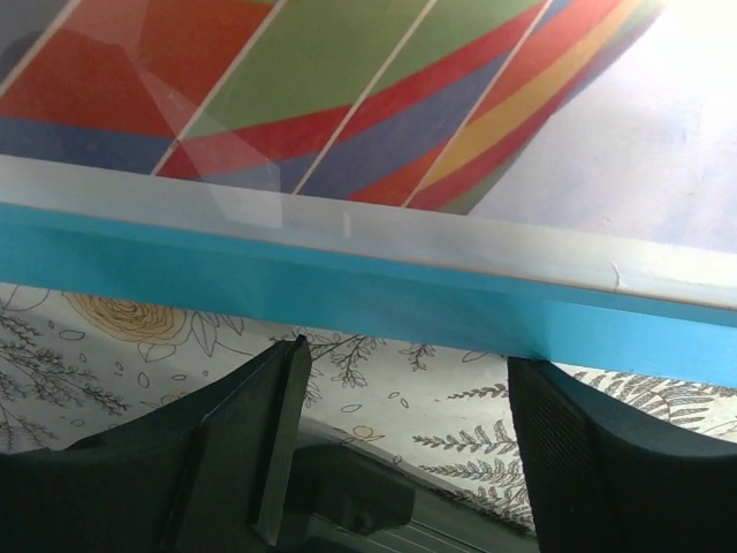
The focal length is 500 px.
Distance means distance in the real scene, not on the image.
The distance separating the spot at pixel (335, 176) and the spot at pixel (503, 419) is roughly 4 inches.
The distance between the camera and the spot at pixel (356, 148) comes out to 4 inches.
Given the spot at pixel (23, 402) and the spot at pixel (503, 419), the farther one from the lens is the spot at pixel (23, 402).
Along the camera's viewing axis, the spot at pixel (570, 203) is 4 inches out.
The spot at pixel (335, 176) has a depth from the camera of 5 inches.
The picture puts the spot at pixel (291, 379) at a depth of 5 inches.
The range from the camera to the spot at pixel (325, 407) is 7 inches.
